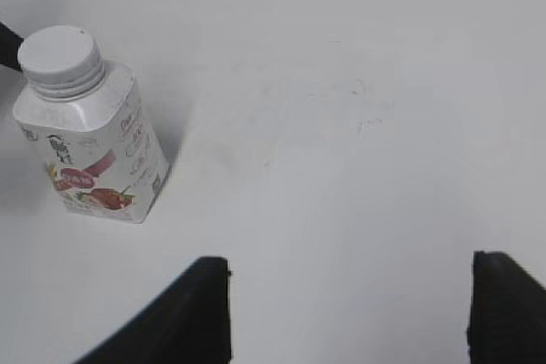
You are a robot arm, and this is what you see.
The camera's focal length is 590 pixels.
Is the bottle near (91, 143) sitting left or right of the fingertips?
Left

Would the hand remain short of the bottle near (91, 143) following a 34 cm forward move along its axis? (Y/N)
N

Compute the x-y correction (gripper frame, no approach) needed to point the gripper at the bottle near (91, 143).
Left: 13.5 cm, then down: 4.3 cm

